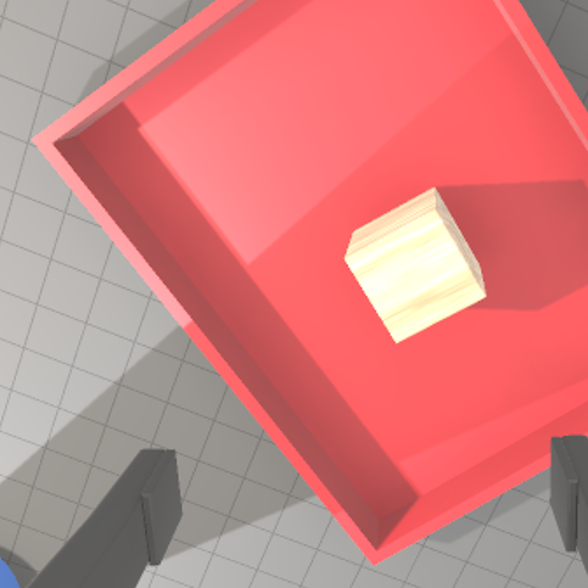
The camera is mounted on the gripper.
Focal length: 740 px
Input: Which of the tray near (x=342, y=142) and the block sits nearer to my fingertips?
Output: the block
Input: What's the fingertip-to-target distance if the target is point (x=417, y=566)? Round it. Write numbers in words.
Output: twelve inches
